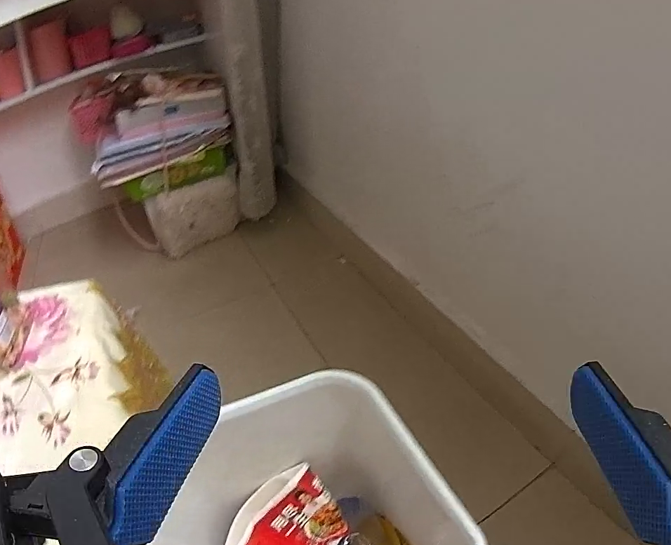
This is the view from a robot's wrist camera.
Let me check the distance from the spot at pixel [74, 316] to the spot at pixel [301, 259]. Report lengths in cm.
around 54.0 centimetres
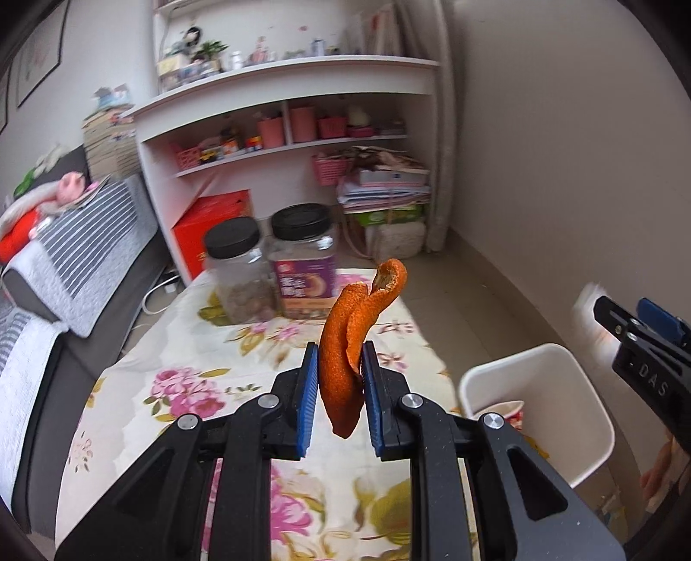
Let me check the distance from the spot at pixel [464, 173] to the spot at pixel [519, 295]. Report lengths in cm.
around 48.6 centimetres
